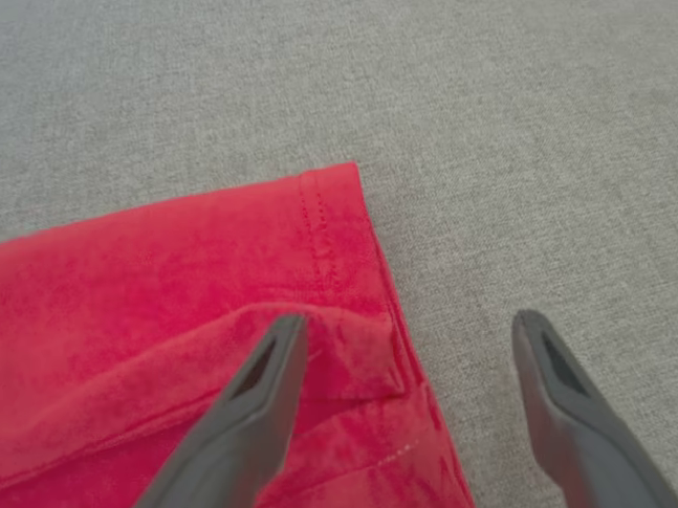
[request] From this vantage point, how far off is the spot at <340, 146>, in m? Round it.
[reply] 0.19
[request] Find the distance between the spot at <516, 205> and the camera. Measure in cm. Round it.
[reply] 17
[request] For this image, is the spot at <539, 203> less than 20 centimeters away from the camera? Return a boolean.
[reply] true
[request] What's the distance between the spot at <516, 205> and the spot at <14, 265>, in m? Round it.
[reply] 0.15
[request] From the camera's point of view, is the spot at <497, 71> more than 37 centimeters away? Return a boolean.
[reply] false
